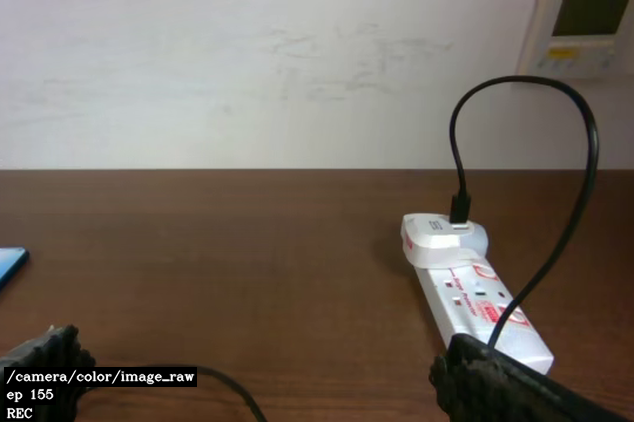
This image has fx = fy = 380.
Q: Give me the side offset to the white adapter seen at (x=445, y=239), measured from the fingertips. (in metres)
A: The left/right displacement of the white adapter seen at (x=445, y=239) relative to the tool tip is 0.160 meters to the right.
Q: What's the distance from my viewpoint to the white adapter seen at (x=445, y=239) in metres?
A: Seen from the camera, the white adapter seen at (x=445, y=239) lies at a depth of 0.341 meters.
